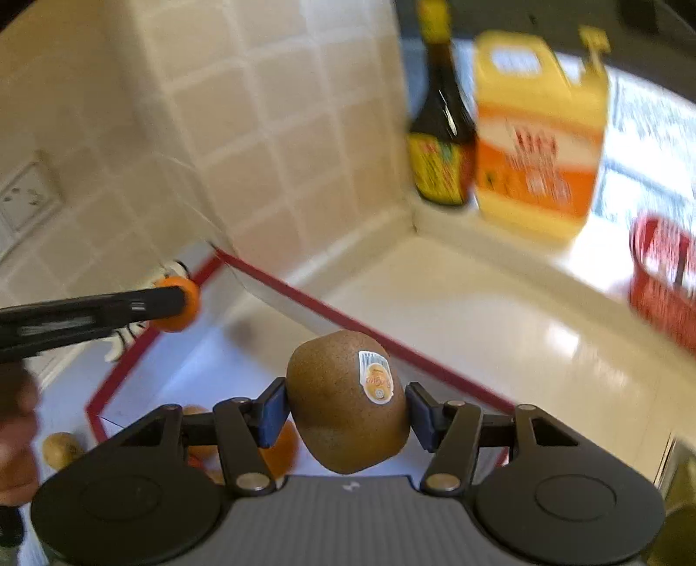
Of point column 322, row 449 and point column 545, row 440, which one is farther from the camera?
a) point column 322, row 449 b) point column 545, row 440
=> a
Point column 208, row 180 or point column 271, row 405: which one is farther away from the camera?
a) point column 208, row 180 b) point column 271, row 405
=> a
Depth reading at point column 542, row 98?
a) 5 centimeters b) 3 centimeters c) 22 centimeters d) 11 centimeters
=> c
